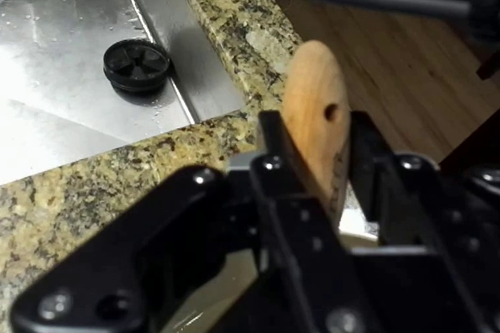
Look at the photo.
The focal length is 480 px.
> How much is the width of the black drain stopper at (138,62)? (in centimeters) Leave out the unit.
8.3
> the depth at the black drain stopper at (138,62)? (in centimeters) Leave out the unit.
62.4
